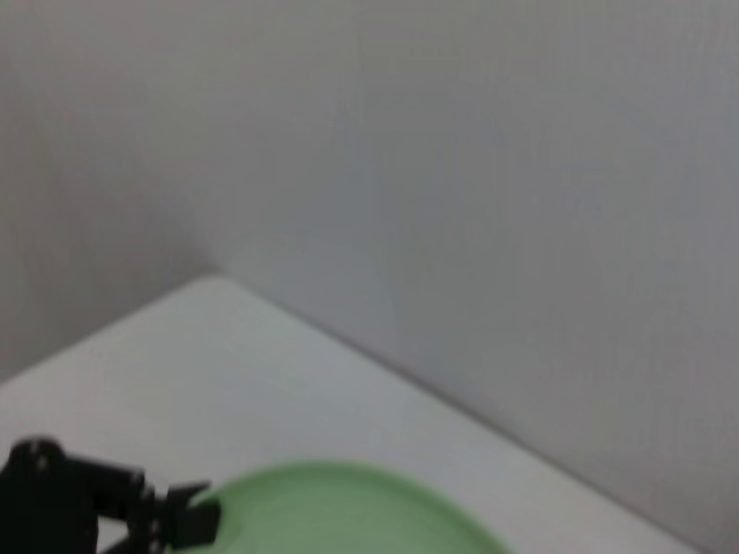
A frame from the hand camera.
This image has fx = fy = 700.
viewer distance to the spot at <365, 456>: 537 millimetres
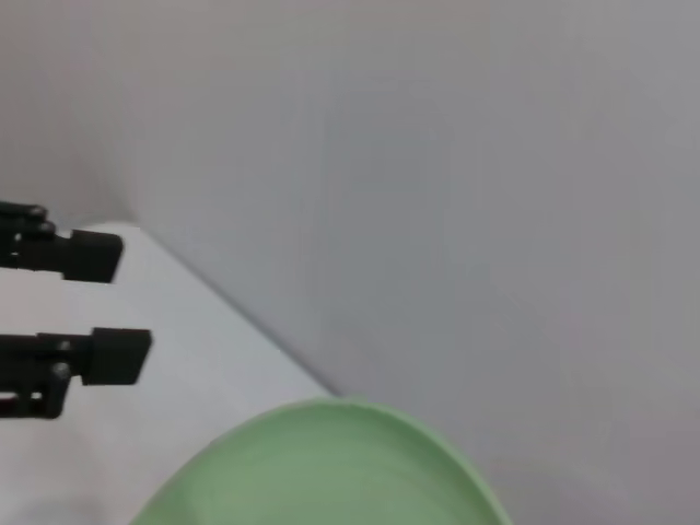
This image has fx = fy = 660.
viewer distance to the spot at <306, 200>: 505 millimetres
